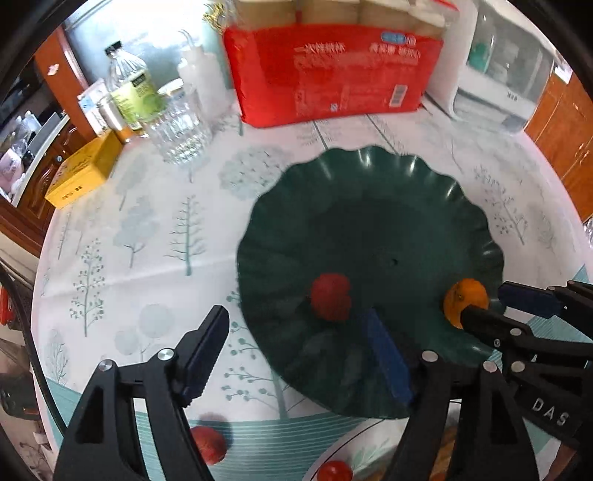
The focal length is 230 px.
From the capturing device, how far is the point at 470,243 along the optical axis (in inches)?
6.77

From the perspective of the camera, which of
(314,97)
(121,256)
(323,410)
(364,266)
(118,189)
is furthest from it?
(118,189)

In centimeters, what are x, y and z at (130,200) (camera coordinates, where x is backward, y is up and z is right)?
(-24.0, 6.7, -21.9)

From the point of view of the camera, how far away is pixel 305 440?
0.427 feet

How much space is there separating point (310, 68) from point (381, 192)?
0.158 m

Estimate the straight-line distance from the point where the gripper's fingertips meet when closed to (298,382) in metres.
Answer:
0.051

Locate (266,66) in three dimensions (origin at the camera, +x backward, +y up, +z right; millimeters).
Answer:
(-177, 190, -30)

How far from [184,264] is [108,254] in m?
0.123

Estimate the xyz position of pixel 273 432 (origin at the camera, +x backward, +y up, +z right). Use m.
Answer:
(-0.134, -0.140, -0.017)

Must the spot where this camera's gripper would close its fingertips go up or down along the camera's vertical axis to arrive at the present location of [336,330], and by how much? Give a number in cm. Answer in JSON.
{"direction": "down", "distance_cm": 2.5}

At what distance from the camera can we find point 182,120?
0.231 m

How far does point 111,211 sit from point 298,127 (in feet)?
0.931

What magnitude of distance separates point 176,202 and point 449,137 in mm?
393

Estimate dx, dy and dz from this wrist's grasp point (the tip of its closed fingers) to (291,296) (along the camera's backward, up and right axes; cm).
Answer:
(-3.8, 0.0, -0.2)

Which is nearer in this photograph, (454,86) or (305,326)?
(305,326)

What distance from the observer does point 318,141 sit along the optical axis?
10.05 inches

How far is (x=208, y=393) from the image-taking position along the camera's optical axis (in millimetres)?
149

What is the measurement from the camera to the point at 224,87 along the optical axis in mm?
274

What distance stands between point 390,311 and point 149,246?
240 mm

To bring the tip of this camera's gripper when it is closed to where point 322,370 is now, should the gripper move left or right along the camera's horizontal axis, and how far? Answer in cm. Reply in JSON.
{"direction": "right", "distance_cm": 1.9}

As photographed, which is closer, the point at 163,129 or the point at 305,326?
the point at 305,326

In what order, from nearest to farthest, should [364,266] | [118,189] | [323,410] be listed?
[323,410] < [364,266] < [118,189]

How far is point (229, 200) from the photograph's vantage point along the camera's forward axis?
224 mm

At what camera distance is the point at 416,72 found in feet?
0.661

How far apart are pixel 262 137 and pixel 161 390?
11.23 inches

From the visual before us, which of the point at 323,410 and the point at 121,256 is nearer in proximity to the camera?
the point at 323,410

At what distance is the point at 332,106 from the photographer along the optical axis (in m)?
0.251
